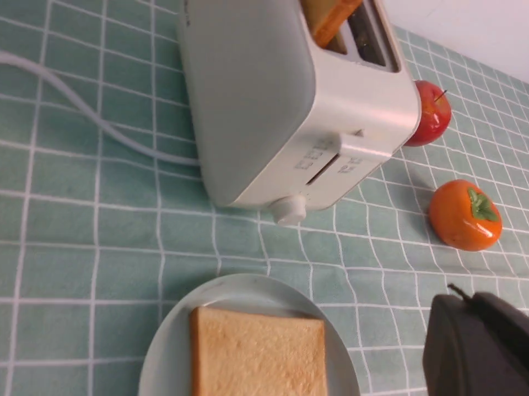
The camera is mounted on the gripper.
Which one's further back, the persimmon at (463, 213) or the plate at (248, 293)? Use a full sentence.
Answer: Comparing the plate at (248, 293) and the persimmon at (463, 213), the more distant object is the persimmon.
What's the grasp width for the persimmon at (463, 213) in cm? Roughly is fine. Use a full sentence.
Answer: The width of the persimmon at (463, 213) is 9 cm.
